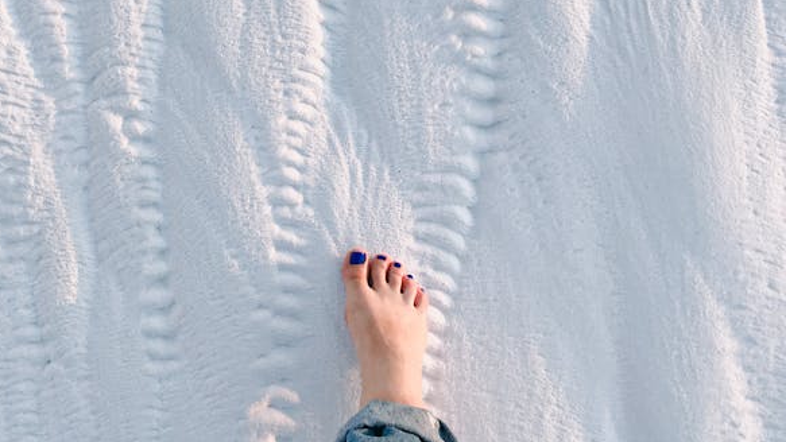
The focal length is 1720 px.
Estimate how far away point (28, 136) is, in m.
2.369
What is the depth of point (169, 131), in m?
2.376
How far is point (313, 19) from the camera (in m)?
2.418
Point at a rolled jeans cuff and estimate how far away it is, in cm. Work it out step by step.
Position in the image: (397, 421)
Endpoints: (337, 438), (450, 429)
Span in pixels = √((450 − 337)² + (438 − 429)²) = 113 px
True span ≈ 15.0 cm
Depth = focal length × true span ÷ span in pixels = 1720 × 15.0 ÷ 113 = 228.3 cm
